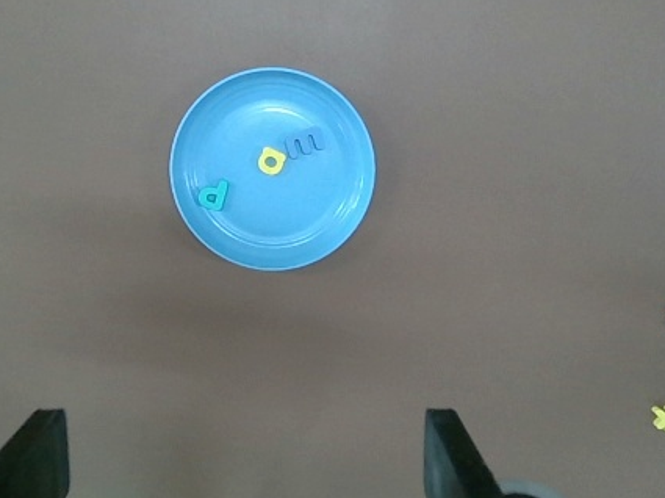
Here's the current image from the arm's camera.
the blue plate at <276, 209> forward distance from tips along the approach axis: 0.447 meters
